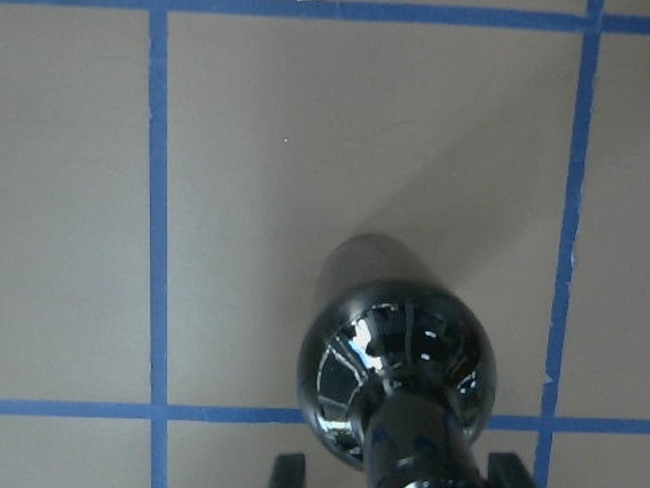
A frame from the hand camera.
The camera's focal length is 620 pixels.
**Question:** What's the z-distance of the point at (341, 94) from the camera? Report lengths in meters. A rough figure will do.
**Answer:** 0.35

**Question:** If you measured straight from the point at (549, 460) to the point at (395, 463) with a ruler, what would you get? Report lengths in meters. A rough figure will do.
**Answer:** 0.28

**Question:** The point at (553, 203) is how far from the camera? Report lengths in meters. A rough figure will do.
**Answer:** 0.36

**Question:** Can you tell how far the point at (587, 314) is from the camera? Report lengths in meters. A rough figure will do.
**Answer:** 0.37

**Question:** The point at (468, 169) and the point at (587, 314): distance? Report lengths in meters. A rough figure will do.
**Answer:** 0.12

**Question:** Is the camera more than 0.1 m away from the point at (468, 169)?
**Answer:** Yes.

